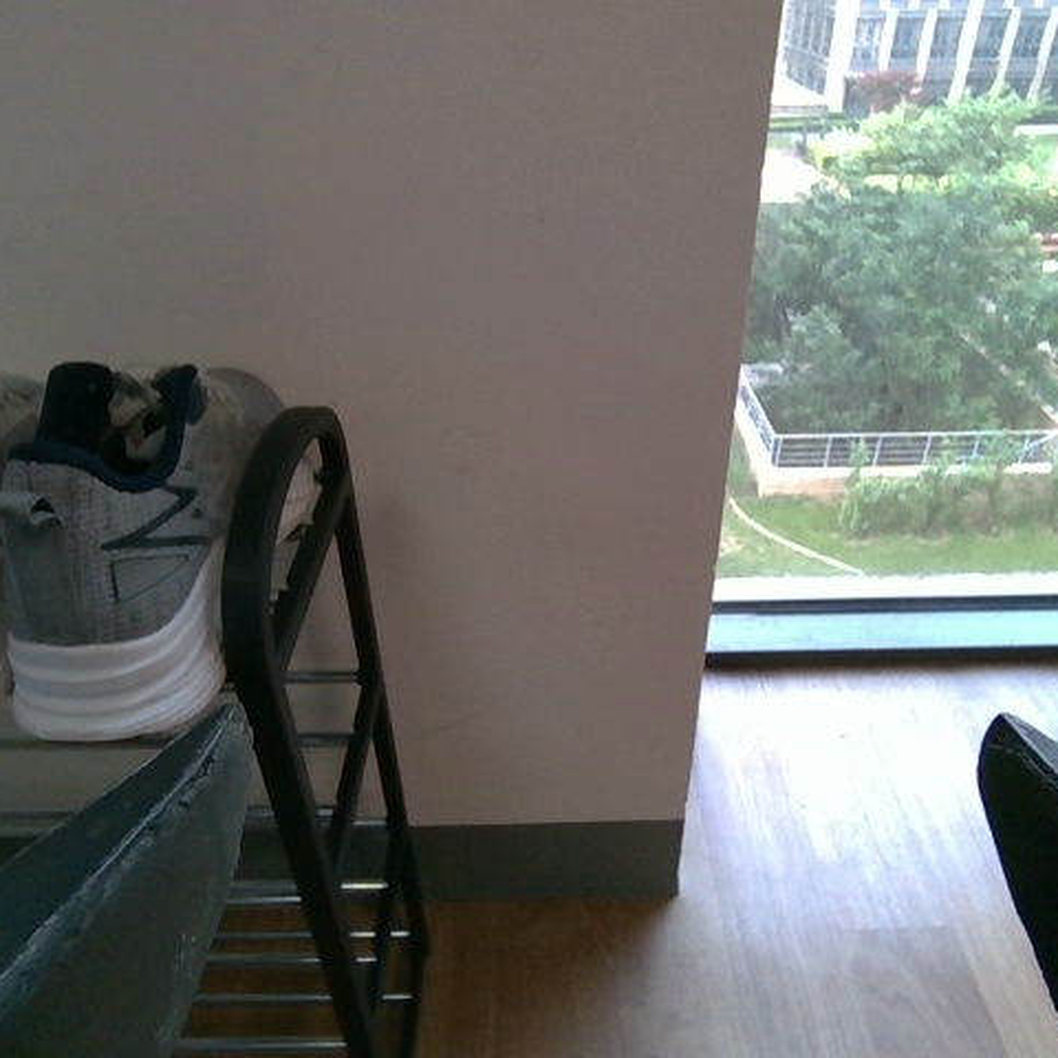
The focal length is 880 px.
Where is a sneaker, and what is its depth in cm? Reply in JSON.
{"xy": [115, 501], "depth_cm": 30.0}
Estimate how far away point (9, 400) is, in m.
0.37
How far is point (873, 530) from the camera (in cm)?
107.7
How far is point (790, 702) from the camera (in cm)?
105.6
